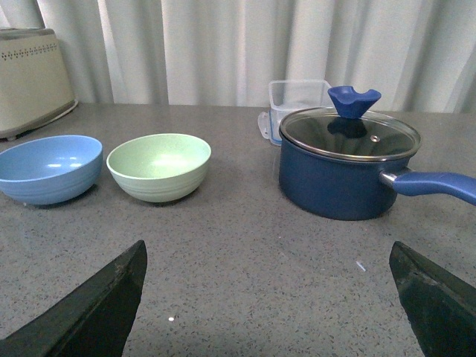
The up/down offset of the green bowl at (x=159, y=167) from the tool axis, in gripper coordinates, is 13.6 centimetres down.
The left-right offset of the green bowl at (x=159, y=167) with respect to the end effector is 12.8 centimetres left.
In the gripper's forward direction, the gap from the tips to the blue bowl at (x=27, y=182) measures 21.0 centimetres.
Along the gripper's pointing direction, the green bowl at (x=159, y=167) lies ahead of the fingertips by 32.2 centimetres.
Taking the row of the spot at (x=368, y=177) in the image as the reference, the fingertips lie below it.
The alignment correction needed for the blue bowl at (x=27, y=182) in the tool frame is 24.7 centimetres left and 9.7 centimetres down.
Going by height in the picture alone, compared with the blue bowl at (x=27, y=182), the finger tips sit lower.
